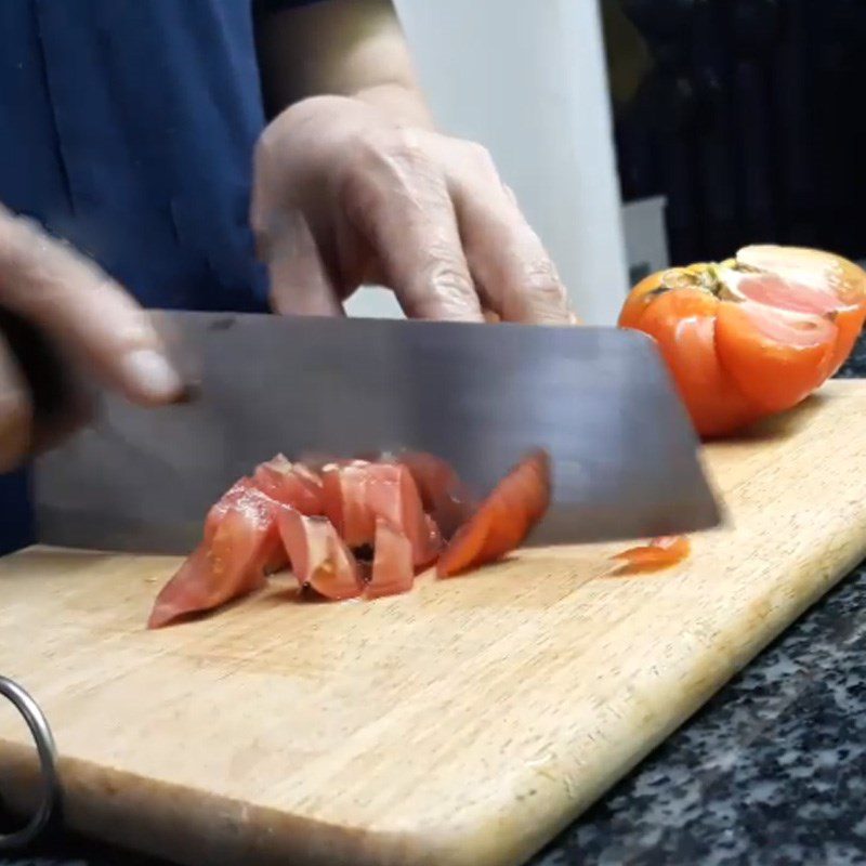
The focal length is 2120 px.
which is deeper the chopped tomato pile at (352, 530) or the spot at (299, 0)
the spot at (299, 0)
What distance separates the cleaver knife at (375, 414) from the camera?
64.3 cm
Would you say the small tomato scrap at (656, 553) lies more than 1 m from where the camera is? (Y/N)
N
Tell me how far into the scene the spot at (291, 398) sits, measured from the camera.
65.4 cm
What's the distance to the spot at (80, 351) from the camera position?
61.2 cm
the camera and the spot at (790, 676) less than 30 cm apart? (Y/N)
N
